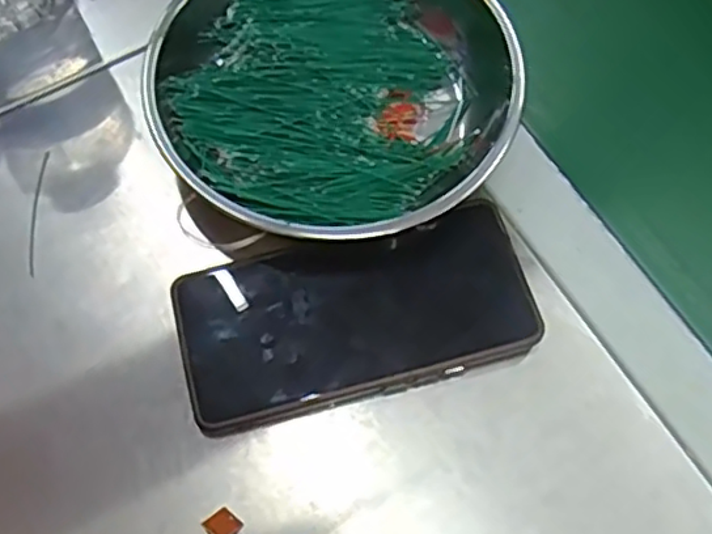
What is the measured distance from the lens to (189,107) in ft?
1.258

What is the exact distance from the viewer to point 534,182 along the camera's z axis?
396 millimetres

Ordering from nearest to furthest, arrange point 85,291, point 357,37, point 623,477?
point 623,477
point 85,291
point 357,37

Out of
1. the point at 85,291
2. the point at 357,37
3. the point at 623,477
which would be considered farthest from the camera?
the point at 357,37

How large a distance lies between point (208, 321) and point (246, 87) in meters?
0.128

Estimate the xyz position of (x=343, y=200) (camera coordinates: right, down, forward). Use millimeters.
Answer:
(-6, -33, 371)

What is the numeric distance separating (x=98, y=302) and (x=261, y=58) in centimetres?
15.2

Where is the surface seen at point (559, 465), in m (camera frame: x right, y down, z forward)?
(0.090, 0.088, 0.336)

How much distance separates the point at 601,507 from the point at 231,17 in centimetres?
31.3

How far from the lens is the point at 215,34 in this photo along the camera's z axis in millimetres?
412

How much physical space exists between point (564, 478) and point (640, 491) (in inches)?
1.28

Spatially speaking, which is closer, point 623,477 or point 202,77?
point 623,477

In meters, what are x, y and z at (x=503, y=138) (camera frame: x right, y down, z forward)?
(0.071, -0.062, 0.366)

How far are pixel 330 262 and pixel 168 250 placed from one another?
0.083 m

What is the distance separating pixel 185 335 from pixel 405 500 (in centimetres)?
12.4

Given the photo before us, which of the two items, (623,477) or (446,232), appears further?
(446,232)

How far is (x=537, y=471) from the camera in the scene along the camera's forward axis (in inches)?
13.23

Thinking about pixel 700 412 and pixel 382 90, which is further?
pixel 382 90

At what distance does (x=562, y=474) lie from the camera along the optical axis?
335mm

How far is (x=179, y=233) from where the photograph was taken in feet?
1.241

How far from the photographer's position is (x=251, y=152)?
37.1 cm

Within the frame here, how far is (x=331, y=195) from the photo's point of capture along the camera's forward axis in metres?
0.370

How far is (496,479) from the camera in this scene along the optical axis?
336 millimetres
